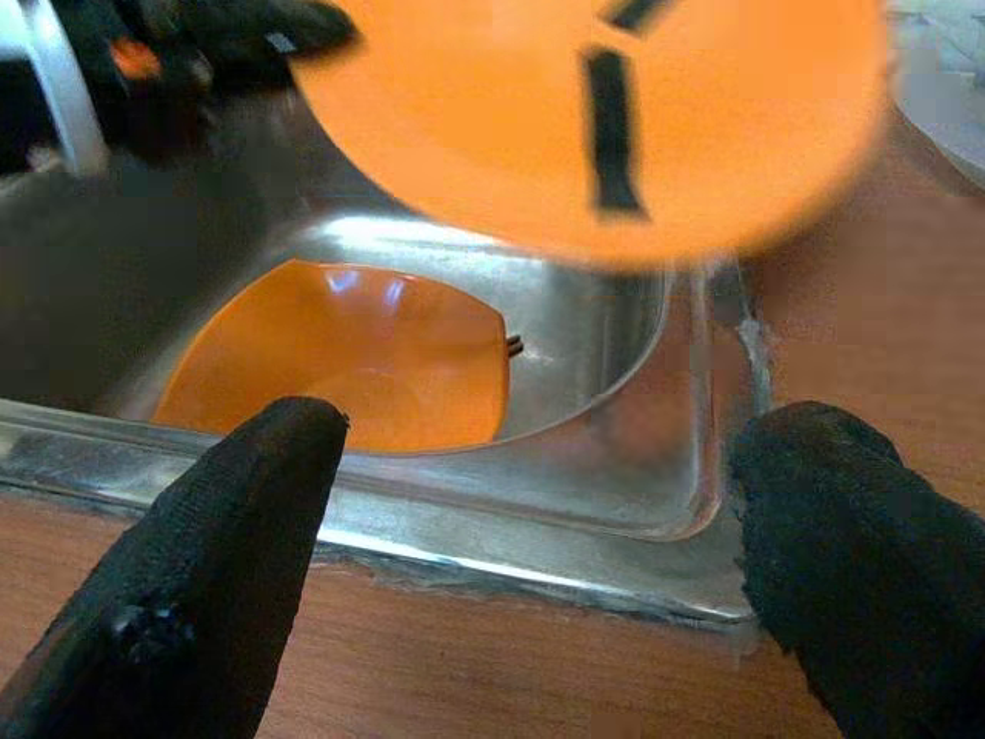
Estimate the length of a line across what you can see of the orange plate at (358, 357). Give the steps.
Real size ≈ 18.9 cm
Endpoints: (194, 339), (506, 374)
Apparent size = √((506 - 194)² + (374 - 339)²) = 314 px
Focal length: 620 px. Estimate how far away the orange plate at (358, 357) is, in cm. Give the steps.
Depth = focal length × real size / apparent size = 620 × 18.9 / 314 = 37.3 cm
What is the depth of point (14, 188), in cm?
33.1
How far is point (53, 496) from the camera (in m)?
0.176
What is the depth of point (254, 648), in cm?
7.0
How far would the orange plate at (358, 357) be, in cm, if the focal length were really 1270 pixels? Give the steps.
Depth = focal length × real size / apparent size = 1270 × 18.9 / 314 = 76.4 cm
